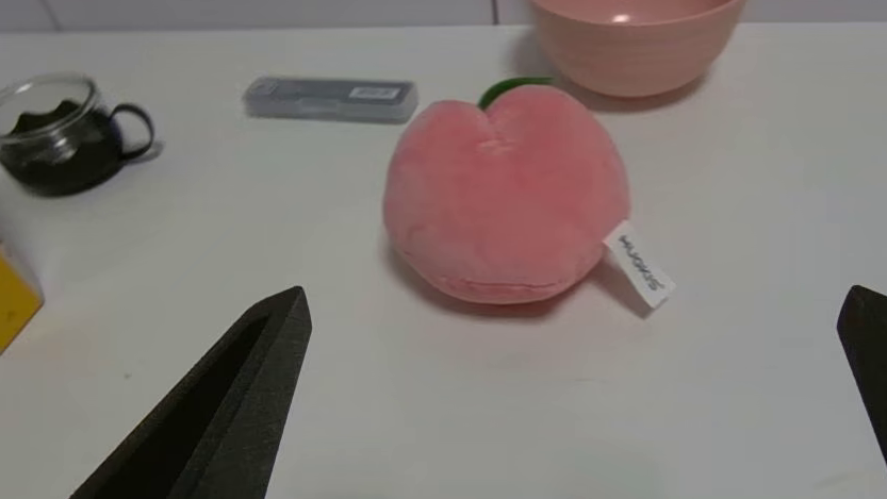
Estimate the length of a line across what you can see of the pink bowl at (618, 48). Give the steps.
True size ≈ 12.4 cm
Opposite edges: (536, 23), (735, 23)
Size in the image = 735 − 536 = 199 px
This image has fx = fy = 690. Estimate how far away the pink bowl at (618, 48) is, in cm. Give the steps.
Depth = focal length × true size / size in the image = 690 × 12.4 / 199 = 43.0 cm
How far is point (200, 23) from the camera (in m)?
0.609
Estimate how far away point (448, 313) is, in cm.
36.6
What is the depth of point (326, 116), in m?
0.493
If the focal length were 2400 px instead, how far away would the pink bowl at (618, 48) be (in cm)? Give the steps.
Depth = focal length × true size / size in the image = 2400 × 12.4 / 199 = 149.5 cm
